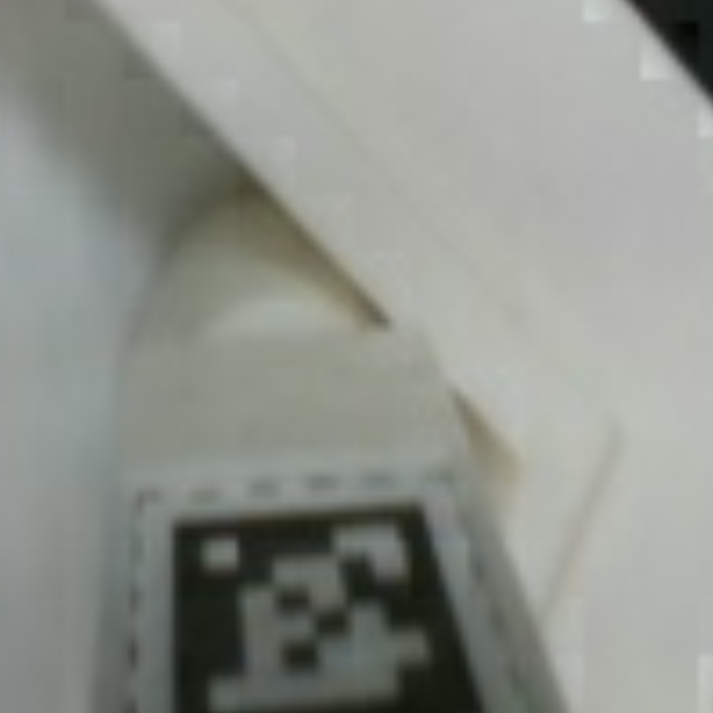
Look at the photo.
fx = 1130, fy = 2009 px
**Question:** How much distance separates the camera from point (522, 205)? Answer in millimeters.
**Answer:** 118 mm

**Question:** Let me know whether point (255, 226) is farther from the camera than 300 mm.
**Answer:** no

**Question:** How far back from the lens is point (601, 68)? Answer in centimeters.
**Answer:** 11.7 cm

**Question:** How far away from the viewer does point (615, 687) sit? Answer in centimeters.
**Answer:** 12.9 cm

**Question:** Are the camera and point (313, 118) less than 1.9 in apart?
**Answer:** no

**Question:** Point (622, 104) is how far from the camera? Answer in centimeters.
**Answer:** 11.8 cm

